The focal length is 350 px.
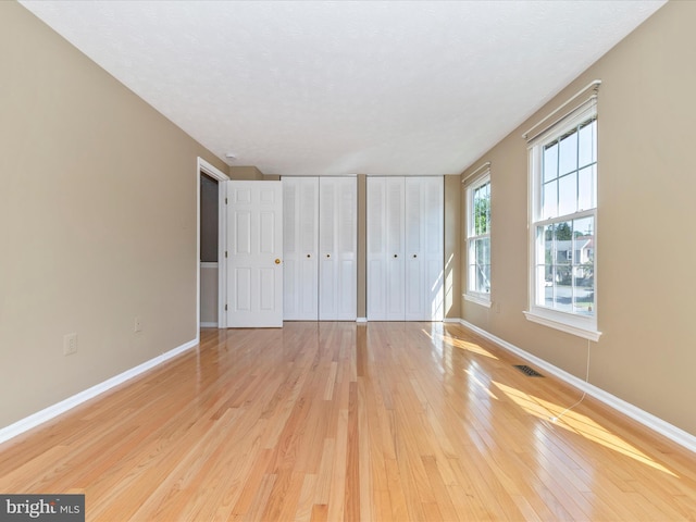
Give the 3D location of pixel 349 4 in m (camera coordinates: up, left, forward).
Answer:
(1.40, -0.01, 1.89)

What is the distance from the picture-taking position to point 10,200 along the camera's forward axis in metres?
1.85

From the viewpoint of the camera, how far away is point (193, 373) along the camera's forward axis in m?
2.94

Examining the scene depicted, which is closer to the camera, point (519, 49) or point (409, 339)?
point (519, 49)

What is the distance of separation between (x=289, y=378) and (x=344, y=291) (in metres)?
2.90

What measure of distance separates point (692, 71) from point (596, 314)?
58.9 inches

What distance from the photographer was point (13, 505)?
4.33 ft

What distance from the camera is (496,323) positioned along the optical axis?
162 inches

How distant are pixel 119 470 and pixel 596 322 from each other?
293 cm

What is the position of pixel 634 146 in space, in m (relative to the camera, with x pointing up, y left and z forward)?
(0.70, -1.74, 2.11)

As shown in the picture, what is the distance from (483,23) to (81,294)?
306 cm

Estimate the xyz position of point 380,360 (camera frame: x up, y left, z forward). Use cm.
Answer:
(-96, -31, 333)

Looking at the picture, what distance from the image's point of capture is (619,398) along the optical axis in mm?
2186

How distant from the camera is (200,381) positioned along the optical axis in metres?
2.73

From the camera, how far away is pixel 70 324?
224cm

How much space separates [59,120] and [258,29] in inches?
53.2

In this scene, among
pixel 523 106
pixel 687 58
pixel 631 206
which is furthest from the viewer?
pixel 523 106

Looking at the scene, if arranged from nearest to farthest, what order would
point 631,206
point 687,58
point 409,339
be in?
point 687,58, point 631,206, point 409,339

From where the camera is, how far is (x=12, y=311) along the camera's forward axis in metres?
1.86

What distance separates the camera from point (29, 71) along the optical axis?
1.96 m

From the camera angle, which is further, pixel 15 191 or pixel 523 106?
pixel 523 106

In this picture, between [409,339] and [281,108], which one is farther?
[409,339]

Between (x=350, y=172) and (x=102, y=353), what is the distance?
13.1ft
